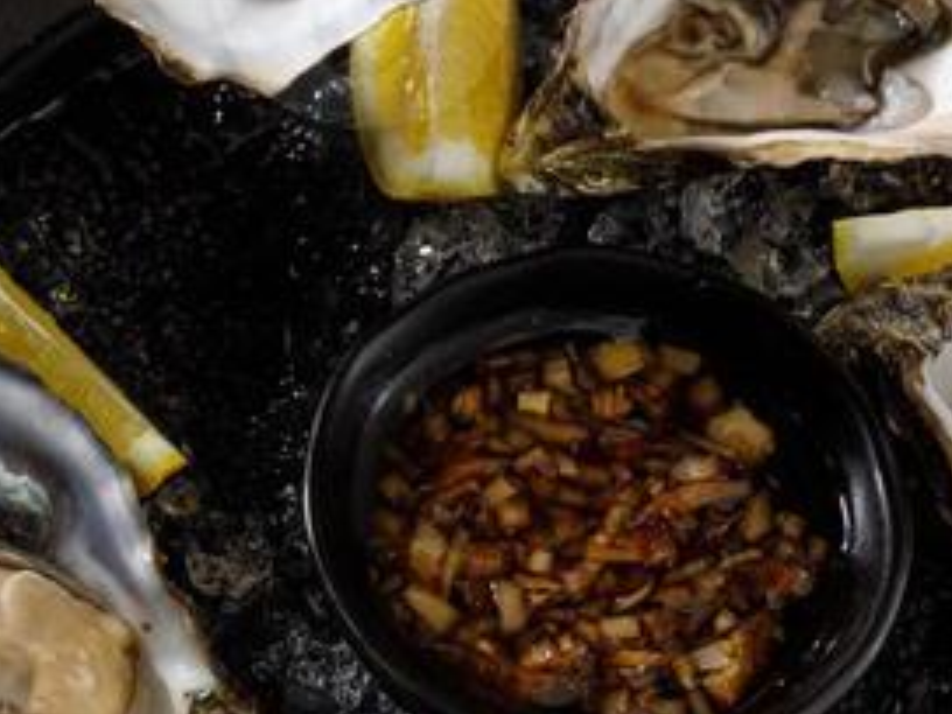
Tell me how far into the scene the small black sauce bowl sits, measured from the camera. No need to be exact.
Somewhere near 0.76 m.
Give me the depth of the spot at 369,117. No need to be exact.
Close to 0.80 m.
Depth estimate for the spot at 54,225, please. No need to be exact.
About 0.81 m from the camera.
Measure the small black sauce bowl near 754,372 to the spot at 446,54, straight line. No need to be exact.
About 0.07 m apart.
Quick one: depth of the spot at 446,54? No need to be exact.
0.79 m or so.
